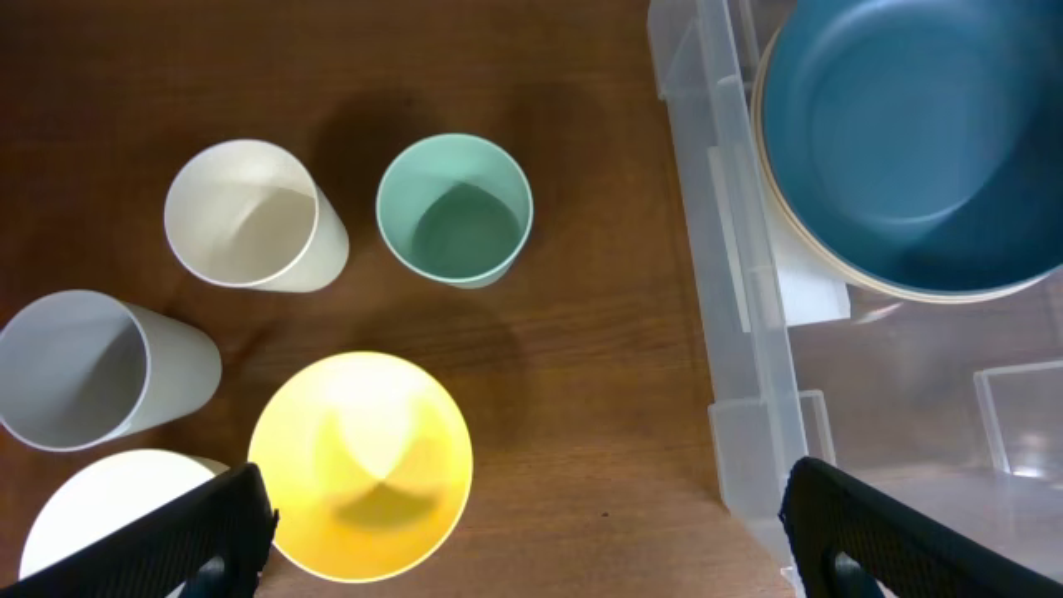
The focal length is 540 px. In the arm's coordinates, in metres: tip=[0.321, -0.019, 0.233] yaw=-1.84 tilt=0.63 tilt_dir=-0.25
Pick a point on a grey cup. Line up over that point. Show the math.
Grey cup: at (92, 369)
Where the gripper would land: (533, 421)
Error right in the image ≈ -0.255 m
Error up in the image ≈ 0.026 m
Image right, in the arm's axes = (cos(yaw), sin(yaw)) = (cos(-1.84), sin(-1.84)) = (-0.266, -0.964)
Image up, in the arm's axes = (-sin(yaw), cos(yaw)) = (0.964, -0.266)
Move = error right × image right + error up × image up = -0.255 × (-0.266, -0.964) + 0.026 × (0.964, -0.266) = (0.093, 0.239) m
Goal = tip + move = (0.321, -0.019) + (0.093, 0.239) = (0.414, 0.220) m
Distance to move = √(0.093² + 0.239²) = 0.256 m
Lined up before the move (within 0.02 m)? 0.256 ≥ 0.02, so no
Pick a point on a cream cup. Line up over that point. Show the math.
Cream cup: at (249, 216)
Where the gripper would land: (533, 421)
Error right in the image ≈ -0.174 m
Error up in the image ≈ 0.119 m
Image right, in the arm's axes = (cos(yaw), sin(yaw)) = (cos(-1.84), sin(-1.84)) = (-0.266, -0.964)
Image up, in the arm's axes = (-sin(yaw), cos(yaw)) = (0.964, -0.266)
Move = error right × image right + error up × image up = -0.174 × (-0.266, -0.964) + 0.119 × (0.964, -0.266) = (0.161, 0.136) m
Goal = tip + move = (0.321, -0.019) + (0.161, 0.136) = (0.482, 0.117) m
Distance to move = √(0.161² + 0.136²) = 0.211 m
Lined up before the move (within 0.02 m)? 0.211 ≥ 0.02, so no
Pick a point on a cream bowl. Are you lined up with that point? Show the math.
Cream bowl: at (917, 183)
Where the gripper would land: (533, 421)
Error right in the image ≈ 0.237 m
Error up in the image ≈ 0.148 m
Image right, in the arm's axes = (cos(yaw), sin(yaw)) = (cos(-1.84), sin(-1.84)) = (-0.266, -0.964)
Image up, in the arm's axes = (-sin(yaw), cos(yaw)) = (0.964, -0.266)
Move = error right × image right + error up × image up = 0.237 × (-0.266, -0.964) + 0.148 × (0.964, -0.266) = (0.080, -0.268) m
Goal = tip + move = (0.321, -0.019) + (0.080, -0.268) = (0.401, -0.287) m
Distance to move = √(0.080² + (-0.268)²) = 0.280 m
Lined up (within 0.02 m)? 0.280 ≥ 0.02, so no
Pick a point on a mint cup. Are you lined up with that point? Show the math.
Mint cup: at (455, 210)
Where the gripper would land: (533, 421)
Error right in the image ≈ -0.052 m
Error up in the image ≈ 0.134 m
Image right, in the arm's axes = (cos(yaw), sin(yaw)) = (cos(-1.84), sin(-1.84)) = (-0.266, -0.964)
Image up, in the arm's axes = (-sin(yaw), cos(yaw)) = (0.964, -0.266)
Move = error right × image right + error up × image up = -0.052 × (-0.266, -0.964) + 0.134 × (0.964, -0.266) = (0.143, 0.014) m
Goal = tip + move = (0.321, -0.019) + (0.143, 0.014) = (0.464, -0.005) m
Distance to move = √(0.143² + 0.014²) = 0.144 m
Lined up (within 0.02 m)? 0.144 ≥ 0.02, so no
